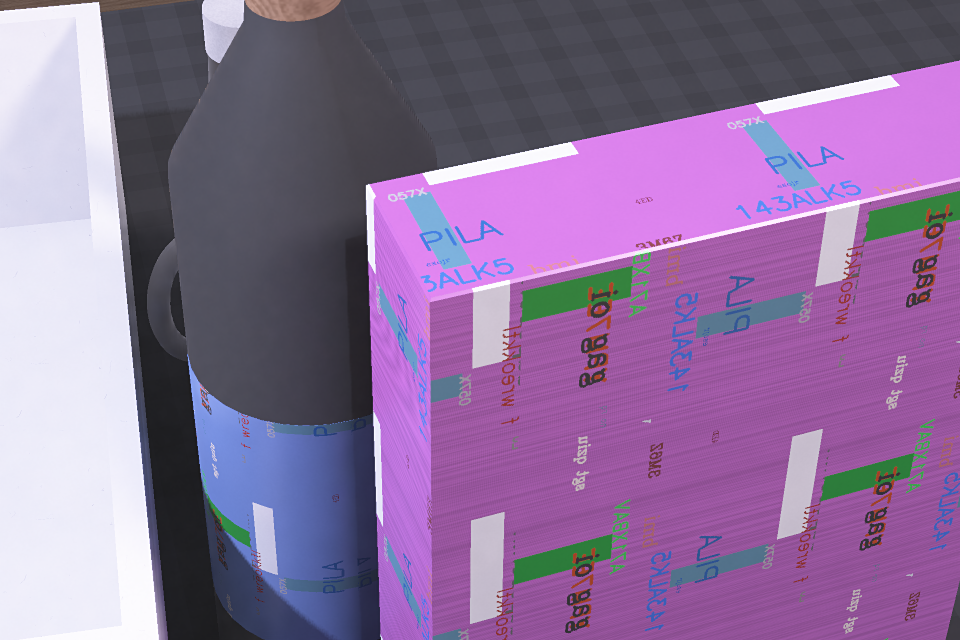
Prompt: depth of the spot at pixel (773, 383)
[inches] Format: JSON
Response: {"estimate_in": 24.4}

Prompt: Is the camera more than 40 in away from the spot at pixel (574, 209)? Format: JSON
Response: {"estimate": false}

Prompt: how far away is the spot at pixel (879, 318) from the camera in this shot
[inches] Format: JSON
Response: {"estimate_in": 24.3}

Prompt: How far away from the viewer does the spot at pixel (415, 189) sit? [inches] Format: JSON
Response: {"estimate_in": 23.0}

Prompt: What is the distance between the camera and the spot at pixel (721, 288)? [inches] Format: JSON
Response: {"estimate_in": 23.0}

